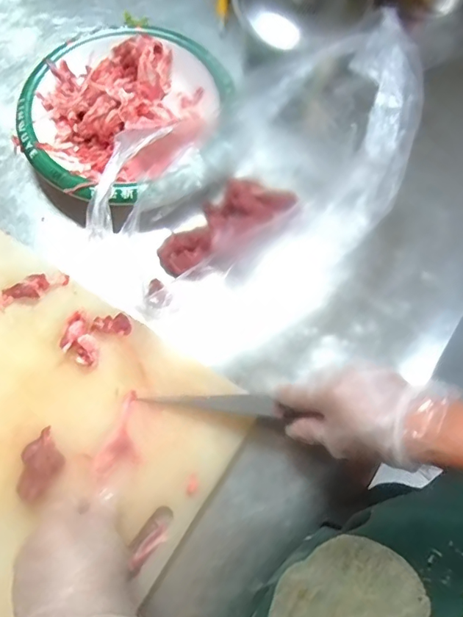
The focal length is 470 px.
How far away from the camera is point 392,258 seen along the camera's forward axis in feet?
1.784

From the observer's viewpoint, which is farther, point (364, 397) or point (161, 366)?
point (161, 366)

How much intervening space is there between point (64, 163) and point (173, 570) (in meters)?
0.449

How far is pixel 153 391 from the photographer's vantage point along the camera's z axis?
46.8cm

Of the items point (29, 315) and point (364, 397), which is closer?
point (364, 397)

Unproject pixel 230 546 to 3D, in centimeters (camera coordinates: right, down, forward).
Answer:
(-0.1, 21.9, 43.6)

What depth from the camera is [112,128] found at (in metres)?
0.544

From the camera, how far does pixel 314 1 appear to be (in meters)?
0.686

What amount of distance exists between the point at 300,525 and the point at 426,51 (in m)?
0.787

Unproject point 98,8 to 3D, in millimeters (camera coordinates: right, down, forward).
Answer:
(-204, -460, 727)

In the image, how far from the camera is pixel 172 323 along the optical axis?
19.60 inches

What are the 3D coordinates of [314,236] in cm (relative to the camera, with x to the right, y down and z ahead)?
(8.2, -7.1, 46.9)

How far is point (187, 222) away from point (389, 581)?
0.424 metres

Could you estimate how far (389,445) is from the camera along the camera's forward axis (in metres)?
0.349

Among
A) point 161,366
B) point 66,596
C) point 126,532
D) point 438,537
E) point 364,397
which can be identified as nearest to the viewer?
point 438,537

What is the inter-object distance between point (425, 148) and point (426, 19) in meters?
0.328

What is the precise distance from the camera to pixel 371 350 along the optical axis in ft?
1.630

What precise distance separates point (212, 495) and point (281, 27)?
60.8 centimetres

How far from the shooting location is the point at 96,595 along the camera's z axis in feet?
1.016

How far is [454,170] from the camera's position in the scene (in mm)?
604

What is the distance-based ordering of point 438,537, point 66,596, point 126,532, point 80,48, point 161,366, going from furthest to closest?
point 80,48 > point 161,366 > point 126,532 > point 66,596 > point 438,537

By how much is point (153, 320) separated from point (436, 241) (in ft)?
1.116

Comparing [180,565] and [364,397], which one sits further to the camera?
[180,565]
